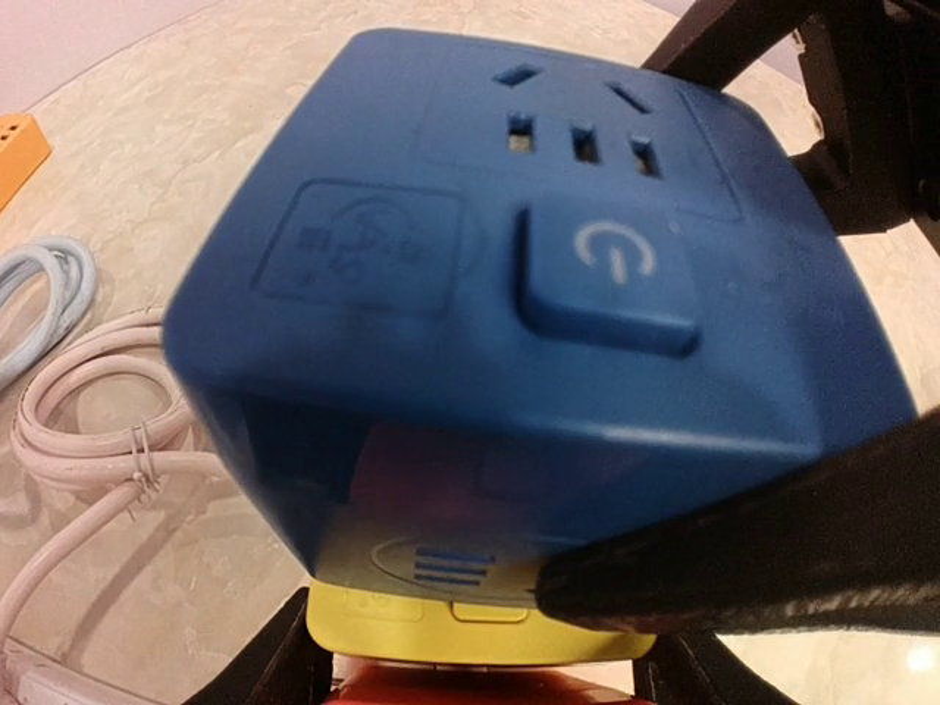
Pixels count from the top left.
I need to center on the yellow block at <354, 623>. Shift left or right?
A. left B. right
A
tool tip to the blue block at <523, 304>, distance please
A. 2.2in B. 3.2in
B
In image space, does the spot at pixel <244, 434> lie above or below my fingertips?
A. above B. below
A
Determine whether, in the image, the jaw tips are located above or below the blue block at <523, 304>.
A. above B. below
B
